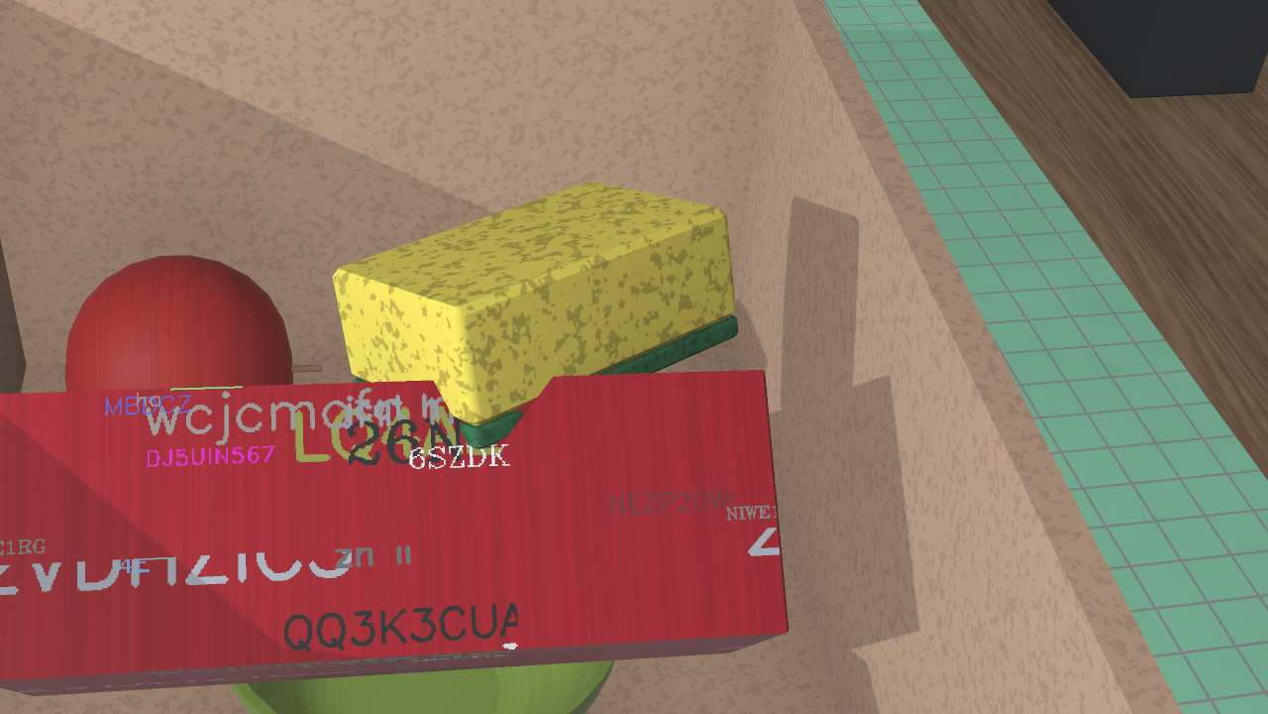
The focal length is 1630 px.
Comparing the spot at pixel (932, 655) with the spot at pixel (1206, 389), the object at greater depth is the spot at pixel (1206, 389).
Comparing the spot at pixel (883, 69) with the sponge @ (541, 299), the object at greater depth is the spot at pixel (883, 69).
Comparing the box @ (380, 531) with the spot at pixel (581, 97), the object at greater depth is the spot at pixel (581, 97).
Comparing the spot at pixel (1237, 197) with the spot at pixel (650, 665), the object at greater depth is the spot at pixel (1237, 197).
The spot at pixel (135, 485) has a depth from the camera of forty centimetres.
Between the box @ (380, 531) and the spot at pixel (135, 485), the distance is six centimetres.
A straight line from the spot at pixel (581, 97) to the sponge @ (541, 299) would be nineteen centimetres long.
